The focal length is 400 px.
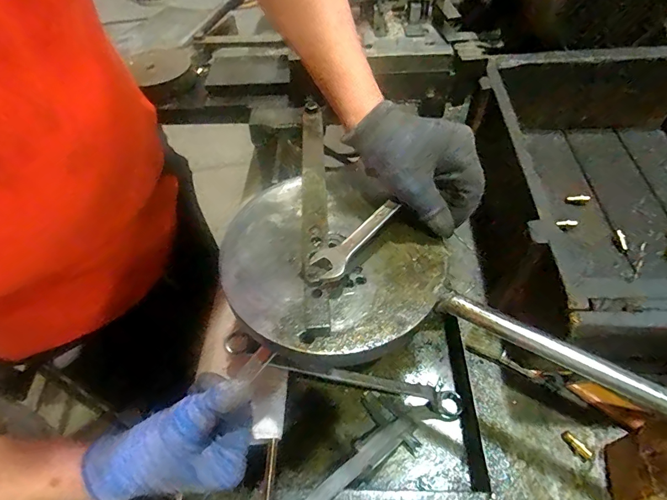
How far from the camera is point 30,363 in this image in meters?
0.607

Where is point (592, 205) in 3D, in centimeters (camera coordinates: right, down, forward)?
(32.4, -5.6, 50.5)

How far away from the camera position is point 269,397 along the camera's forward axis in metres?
0.379

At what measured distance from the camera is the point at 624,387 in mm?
274

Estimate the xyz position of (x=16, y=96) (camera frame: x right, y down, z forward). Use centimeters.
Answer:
(-16.4, -8.0, 20.9)

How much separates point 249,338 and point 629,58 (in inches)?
23.42

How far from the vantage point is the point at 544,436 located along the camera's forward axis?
37.8 cm

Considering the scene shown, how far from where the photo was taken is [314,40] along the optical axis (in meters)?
0.316

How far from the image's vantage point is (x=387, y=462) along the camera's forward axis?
1.381ft

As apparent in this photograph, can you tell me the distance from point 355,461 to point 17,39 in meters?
0.400

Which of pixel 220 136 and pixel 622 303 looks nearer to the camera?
pixel 622 303

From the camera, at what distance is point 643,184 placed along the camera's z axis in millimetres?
535

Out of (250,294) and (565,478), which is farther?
(565,478)

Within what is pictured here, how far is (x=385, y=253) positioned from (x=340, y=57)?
160mm

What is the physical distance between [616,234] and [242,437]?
1.514 ft

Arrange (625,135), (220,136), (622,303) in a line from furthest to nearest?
1. (220,136)
2. (625,135)
3. (622,303)

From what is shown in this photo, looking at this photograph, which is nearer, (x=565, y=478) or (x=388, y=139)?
(x=388, y=139)

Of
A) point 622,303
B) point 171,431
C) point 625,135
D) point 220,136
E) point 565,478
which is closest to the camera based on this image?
point 171,431

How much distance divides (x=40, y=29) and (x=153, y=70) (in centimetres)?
32.1

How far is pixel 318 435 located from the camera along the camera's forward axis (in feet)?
1.467

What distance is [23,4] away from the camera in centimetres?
20.6

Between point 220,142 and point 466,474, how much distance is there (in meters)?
1.765

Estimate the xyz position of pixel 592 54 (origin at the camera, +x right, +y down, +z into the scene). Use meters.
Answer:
(0.345, -0.260, 0.537)
